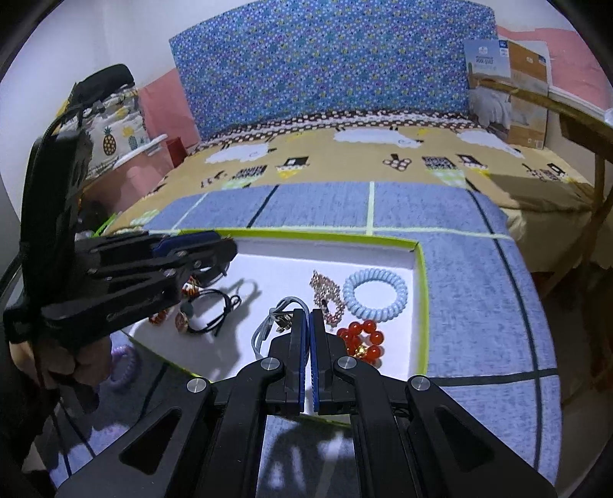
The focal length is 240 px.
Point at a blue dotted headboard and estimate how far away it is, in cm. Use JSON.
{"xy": [325, 57], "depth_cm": 91.0}
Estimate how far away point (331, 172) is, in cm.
57.3
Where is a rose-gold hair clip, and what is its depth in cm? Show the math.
Location: (327, 297)
Opposite edges: (313, 301), (340, 294)
Span in the image = √((340 - 313)² + (301 - 294)²) = 28 px
True span ≈ 2.4 cm
Distance from the camera = focal length · true span / span in the image = 240 · 2.4 / 28 = 20.6 cm
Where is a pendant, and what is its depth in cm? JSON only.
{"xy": [208, 310], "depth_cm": 21.1}
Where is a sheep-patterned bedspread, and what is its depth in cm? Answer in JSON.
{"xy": [345, 161], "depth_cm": 62.4}
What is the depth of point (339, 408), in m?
0.065
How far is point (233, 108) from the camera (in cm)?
117.4
